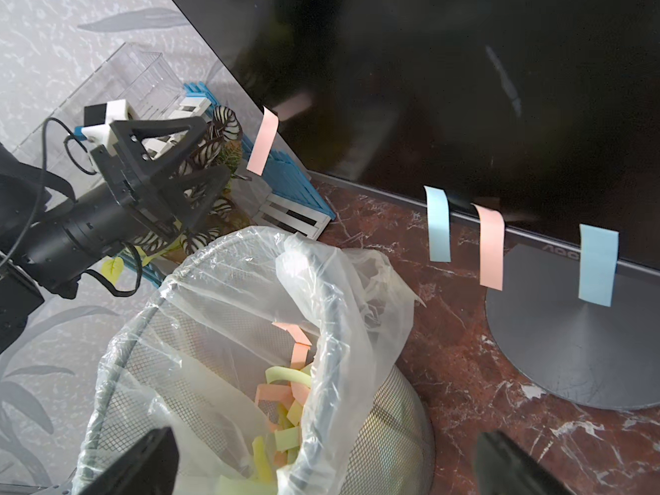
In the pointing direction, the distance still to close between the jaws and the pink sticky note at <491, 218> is 7.3 inches.
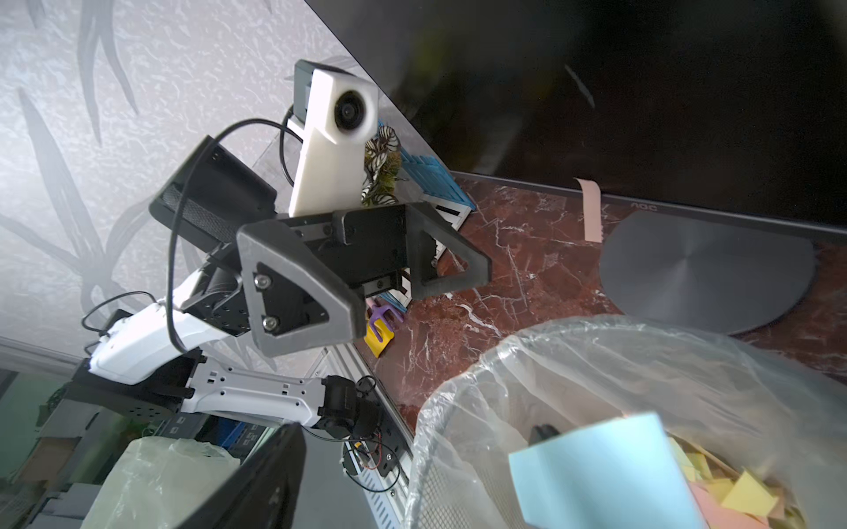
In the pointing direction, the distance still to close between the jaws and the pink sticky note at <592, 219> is 9.9 inches.
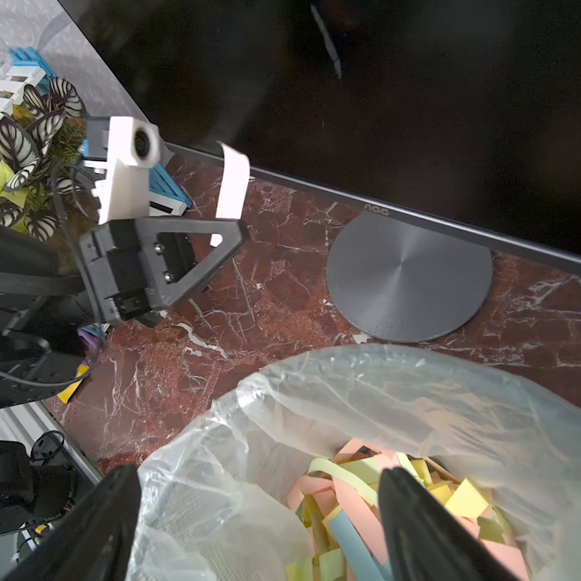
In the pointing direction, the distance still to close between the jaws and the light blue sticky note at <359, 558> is 3.5 inches.
